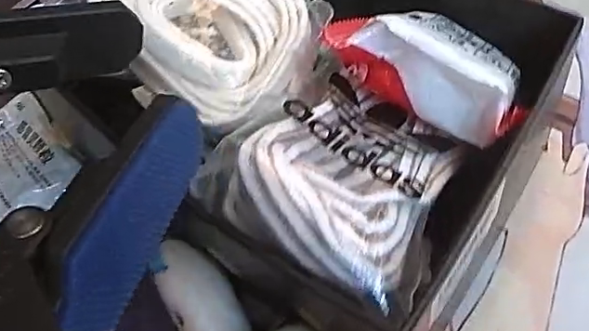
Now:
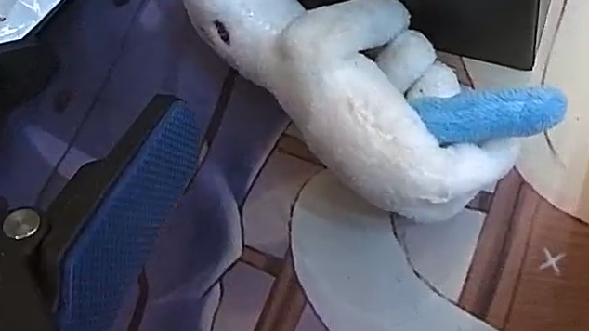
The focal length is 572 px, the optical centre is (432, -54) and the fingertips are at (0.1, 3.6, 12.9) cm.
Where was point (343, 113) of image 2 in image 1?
out of view
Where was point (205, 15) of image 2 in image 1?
[169, 302]
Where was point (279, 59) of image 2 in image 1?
out of view
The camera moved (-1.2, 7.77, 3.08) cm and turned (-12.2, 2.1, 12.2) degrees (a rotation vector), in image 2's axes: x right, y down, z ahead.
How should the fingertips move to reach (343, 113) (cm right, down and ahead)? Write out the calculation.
Match in image 1: out of view, so can't triangulate
Estimated depth ~ 9.9 cm
Right of the camera = (x - centre x) * depth / focal length = (343 - 432) * 9.9 / 572 = -1.5 cm
Down from the camera = (y - centre y) * depth / focal length = (113 - (-54)) * 9.9 / 572 = 2.9 cm
From the fingertips = (right, down, depth) - fingertips = (-1.5, 2.9, 9.9) - (0.1, 3.6, 12.9) = (-1.6, -0.7, -3.0) cm
Is that point where the fingertips would close? maybe
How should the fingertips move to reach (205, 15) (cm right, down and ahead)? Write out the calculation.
Match in image 1: (169, 302)
Lens distortion: too large to triangulate
Estimated depth ~ 12.4 cm
Right of the camera ~ -5.2 cm
Down from the camera ~ 1.6 cm
From the fingertips = (right, down, depth) - fingertips = (-5.2, 1.6, 12.4) - (0.1, 3.6, 12.9) = (-5.3, -2.0, -0.5) cm
Is that point where the fingertips would close? no
